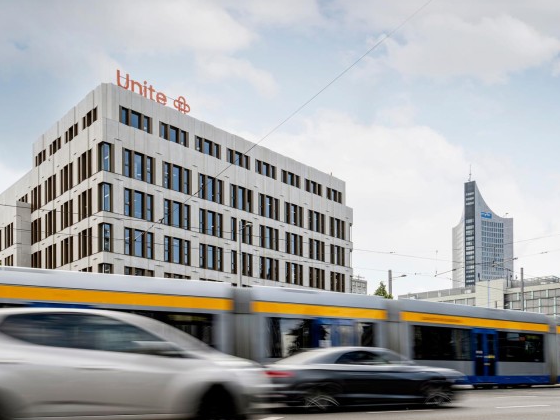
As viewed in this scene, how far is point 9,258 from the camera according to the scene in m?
66.5

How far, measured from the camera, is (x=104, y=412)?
950 cm

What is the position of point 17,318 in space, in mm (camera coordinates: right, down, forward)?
(-2977, 1230, 9477)

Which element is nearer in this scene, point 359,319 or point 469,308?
point 359,319

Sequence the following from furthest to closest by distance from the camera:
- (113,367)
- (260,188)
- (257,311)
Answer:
1. (260,188)
2. (257,311)
3. (113,367)

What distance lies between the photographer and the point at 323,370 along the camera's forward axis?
48.8 feet

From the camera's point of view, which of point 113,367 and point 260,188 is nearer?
point 113,367

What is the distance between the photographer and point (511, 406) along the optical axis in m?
17.2

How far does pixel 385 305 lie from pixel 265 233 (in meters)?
44.9

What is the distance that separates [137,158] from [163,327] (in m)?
47.5

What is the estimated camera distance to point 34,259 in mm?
64106

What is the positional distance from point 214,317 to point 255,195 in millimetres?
47527

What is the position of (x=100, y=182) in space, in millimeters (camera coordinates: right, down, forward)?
(-11655, -1787, 54062)

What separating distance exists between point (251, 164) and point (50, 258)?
17341 millimetres

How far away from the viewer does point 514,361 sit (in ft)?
93.0

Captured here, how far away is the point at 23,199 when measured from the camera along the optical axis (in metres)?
67.5

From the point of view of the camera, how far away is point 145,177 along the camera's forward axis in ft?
188

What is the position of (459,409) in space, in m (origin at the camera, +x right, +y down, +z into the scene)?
(3.46, 3.85, 16.03)

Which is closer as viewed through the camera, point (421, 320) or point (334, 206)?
point (421, 320)

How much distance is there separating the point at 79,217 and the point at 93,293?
3930 centimetres

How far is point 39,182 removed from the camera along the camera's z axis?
64329 millimetres

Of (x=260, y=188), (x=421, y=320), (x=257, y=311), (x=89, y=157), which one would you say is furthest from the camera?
(x=260, y=188)

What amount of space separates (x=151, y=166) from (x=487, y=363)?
3548 cm
